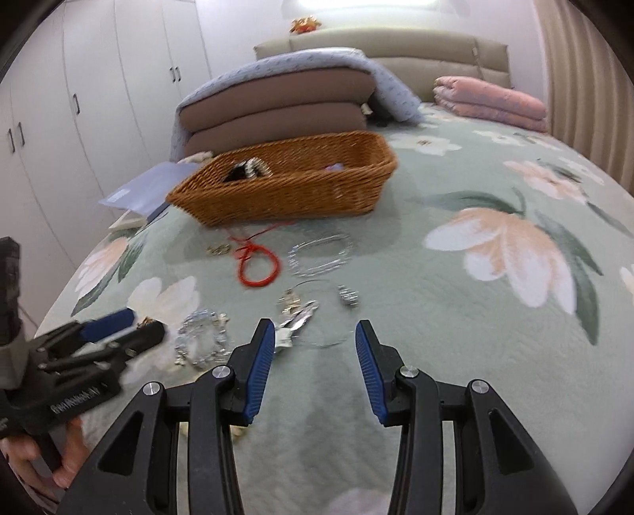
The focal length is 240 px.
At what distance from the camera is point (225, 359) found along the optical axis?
15.9 cm

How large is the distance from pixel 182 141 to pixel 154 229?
1.778 feet

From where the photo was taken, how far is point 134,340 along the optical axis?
12.4 centimetres

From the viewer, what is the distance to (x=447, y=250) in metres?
0.205

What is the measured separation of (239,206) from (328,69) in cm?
57.1

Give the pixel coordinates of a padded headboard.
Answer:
(396, 48)

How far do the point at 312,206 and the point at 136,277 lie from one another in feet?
0.821

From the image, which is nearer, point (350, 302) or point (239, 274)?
point (350, 302)

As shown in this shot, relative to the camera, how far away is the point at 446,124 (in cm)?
67.9

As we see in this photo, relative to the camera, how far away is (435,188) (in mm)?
301

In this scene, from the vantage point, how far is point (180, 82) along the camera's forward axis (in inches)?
48.21

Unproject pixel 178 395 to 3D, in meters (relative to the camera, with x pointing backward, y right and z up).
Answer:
(-0.067, -0.049, -0.046)

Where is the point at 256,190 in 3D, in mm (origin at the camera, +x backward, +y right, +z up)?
(-239, -62, 75)

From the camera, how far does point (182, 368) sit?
0.515 feet

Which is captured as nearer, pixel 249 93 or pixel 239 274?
pixel 239 274

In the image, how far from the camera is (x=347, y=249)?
0.760 feet

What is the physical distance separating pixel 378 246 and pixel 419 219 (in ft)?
0.223

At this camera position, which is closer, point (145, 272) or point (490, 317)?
point (490, 317)
